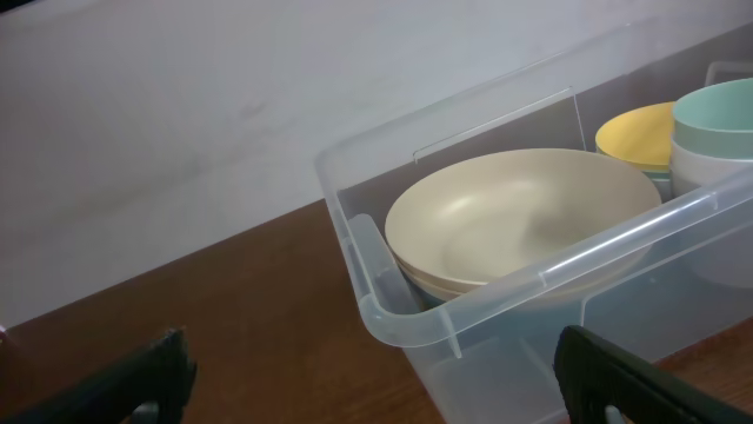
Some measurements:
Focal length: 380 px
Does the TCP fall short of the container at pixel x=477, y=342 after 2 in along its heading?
Yes.
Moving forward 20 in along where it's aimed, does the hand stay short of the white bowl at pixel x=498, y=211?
No.
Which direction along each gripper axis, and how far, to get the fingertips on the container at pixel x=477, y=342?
Right by 2.0 in, down by 2.7 in, forward by 2.8 in.
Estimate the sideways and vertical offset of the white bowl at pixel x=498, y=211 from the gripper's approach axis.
Right by 4.7 in, down by 3.7 in.
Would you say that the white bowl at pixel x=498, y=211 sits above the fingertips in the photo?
Yes.
